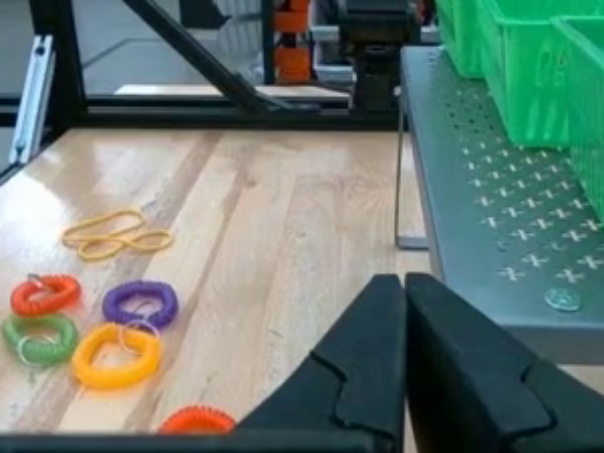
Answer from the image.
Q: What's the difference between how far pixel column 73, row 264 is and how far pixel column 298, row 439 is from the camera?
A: about 45.4cm
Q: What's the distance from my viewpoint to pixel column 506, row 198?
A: about 22.3cm
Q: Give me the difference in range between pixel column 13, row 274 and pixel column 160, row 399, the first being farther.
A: about 11.4cm
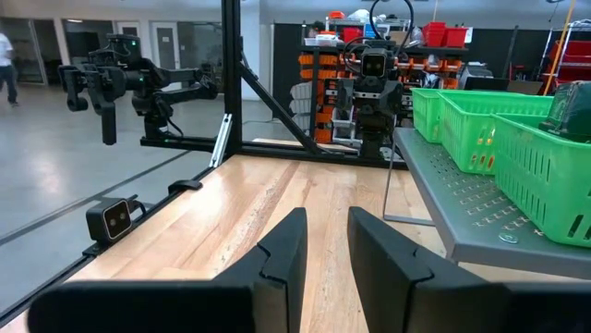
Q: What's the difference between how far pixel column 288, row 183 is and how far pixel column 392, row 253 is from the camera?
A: about 55.7cm
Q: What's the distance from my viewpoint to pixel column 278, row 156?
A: about 76.7cm
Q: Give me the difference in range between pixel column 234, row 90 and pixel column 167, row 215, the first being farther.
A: about 25.9cm
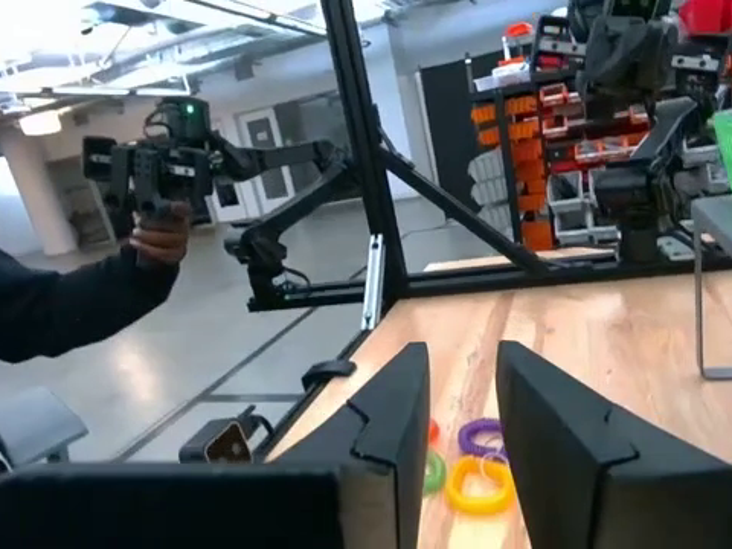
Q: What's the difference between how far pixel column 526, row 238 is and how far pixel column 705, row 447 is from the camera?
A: about 214.8cm
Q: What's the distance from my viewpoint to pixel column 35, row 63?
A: about 434.5cm
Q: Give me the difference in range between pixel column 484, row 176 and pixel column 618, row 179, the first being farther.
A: about 189.3cm
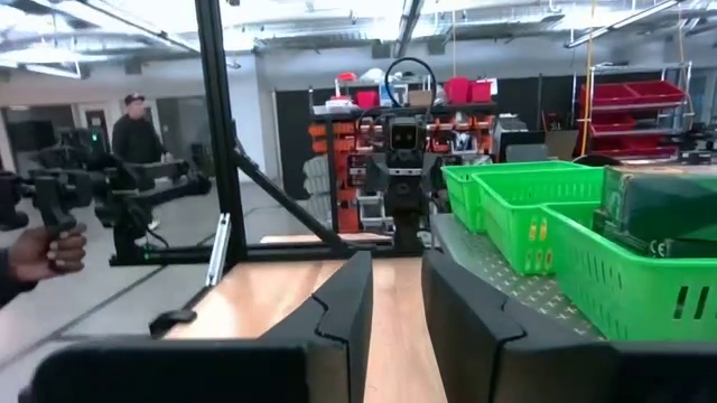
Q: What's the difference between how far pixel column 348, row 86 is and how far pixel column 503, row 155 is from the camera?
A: about 116.8cm
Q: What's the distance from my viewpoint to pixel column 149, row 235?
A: about 81.8cm
